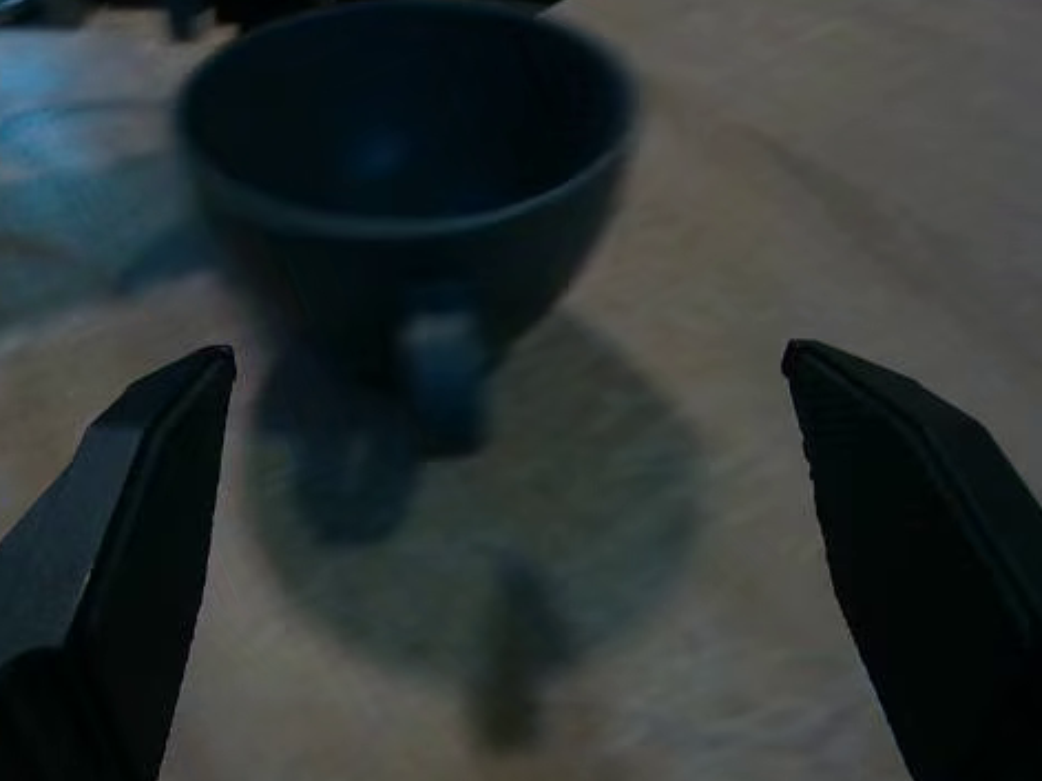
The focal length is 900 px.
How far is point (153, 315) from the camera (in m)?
0.208
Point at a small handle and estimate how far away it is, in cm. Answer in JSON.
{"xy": [439, 341], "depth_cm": 13.8}
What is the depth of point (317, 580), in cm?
15.1
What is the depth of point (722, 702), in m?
0.131
